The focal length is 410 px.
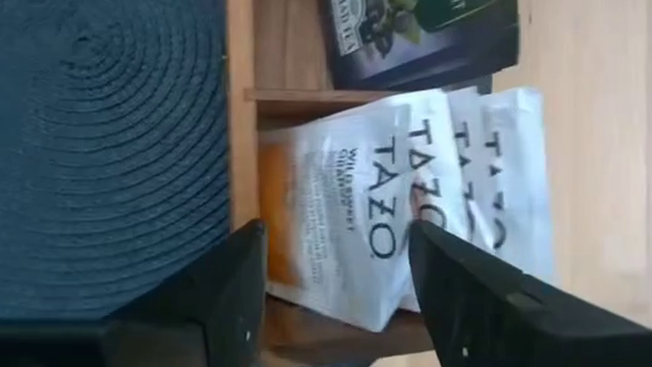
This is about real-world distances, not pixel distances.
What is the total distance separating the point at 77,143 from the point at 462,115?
0.148m

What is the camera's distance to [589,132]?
227 millimetres

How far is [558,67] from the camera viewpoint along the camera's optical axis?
22.2 cm

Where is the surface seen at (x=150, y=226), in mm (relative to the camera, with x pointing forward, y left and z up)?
(167, 74, -18)

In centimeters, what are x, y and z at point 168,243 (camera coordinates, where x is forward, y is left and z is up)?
(16.9, 6.7, -2.5)

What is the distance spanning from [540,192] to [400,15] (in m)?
0.076

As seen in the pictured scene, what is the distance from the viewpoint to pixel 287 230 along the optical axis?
0.141 metres

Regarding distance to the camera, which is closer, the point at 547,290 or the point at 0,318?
the point at 547,290

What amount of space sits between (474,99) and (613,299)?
0.175 metres

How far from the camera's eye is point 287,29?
175 mm

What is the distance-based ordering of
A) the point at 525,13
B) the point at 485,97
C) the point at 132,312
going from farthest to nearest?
the point at 525,13 → the point at 485,97 → the point at 132,312

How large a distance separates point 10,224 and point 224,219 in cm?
8.3

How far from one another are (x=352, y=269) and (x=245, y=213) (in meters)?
0.037

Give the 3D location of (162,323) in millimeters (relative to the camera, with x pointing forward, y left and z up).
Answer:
(56, 23, -20)

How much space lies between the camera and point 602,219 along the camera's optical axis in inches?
8.98

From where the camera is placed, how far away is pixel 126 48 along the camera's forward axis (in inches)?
6.59

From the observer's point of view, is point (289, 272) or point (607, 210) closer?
point (289, 272)

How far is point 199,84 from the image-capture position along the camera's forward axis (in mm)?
175

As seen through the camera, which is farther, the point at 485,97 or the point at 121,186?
the point at 121,186

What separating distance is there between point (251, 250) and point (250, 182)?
4.4cm

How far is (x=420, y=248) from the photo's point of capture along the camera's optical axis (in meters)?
0.099

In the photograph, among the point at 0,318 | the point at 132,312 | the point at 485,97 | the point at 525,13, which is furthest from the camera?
the point at 525,13

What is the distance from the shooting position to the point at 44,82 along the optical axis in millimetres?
159
